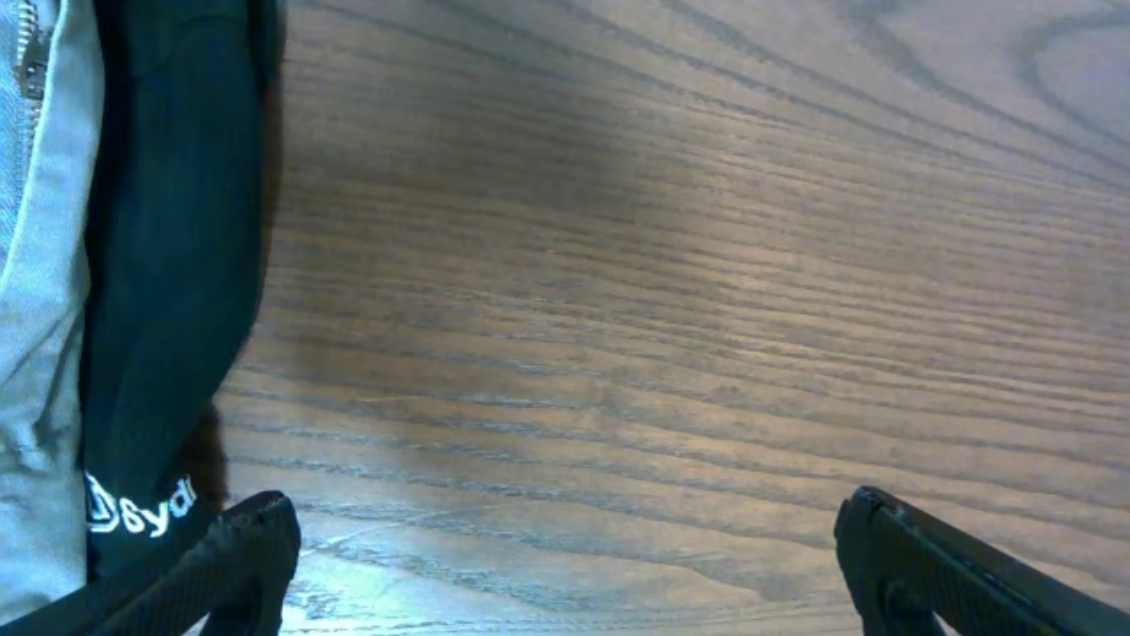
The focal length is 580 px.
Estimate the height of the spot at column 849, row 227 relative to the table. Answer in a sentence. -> It's 0 centimetres up.
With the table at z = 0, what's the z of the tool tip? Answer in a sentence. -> The drop is 10 centimetres.
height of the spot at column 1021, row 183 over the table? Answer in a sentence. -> Its height is 0 centimetres.
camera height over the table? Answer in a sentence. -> The camera is at 20 centimetres.
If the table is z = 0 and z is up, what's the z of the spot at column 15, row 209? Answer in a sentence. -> It's 3 centimetres up.
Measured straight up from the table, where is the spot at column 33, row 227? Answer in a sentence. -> Its height is 3 centimetres.
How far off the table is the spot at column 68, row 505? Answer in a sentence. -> It's 2 centimetres up.
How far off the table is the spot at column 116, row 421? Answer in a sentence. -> Its height is 2 centimetres.
